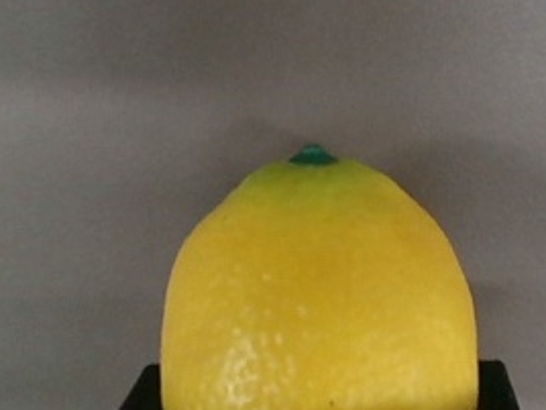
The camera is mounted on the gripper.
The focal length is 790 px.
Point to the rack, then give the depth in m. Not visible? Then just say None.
None
At which pixel can you see the lemon, and how far away, in m? Not visible? Then just say None.
x=318, y=372, 0.131m
